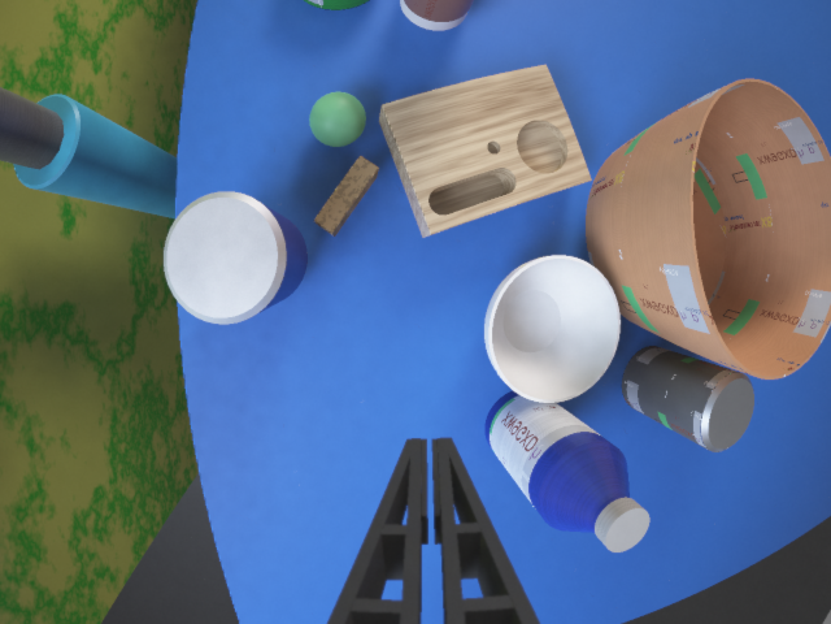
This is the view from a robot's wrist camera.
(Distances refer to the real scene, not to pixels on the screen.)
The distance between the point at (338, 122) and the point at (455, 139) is 8.5 centimetres.
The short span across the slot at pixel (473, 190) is 2.1 centimetres.
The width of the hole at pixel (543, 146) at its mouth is 4.3 centimetres.
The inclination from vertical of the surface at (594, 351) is 19°.
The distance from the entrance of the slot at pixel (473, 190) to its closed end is 2.9 centimetres.
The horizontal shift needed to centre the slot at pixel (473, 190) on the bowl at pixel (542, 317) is 11.9 centimetres.
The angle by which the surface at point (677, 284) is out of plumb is 3°.
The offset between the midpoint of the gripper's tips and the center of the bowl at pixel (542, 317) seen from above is 13.3 centimetres.
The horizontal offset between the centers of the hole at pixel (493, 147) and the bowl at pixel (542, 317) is 14.3 centimetres.
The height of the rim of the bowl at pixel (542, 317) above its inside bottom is 5.1 centimetres.
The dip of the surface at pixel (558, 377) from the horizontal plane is 63°.
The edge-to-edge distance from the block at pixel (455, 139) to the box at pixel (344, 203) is 1.8 centimetres.
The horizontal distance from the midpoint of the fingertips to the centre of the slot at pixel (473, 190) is 11.4 centimetres.
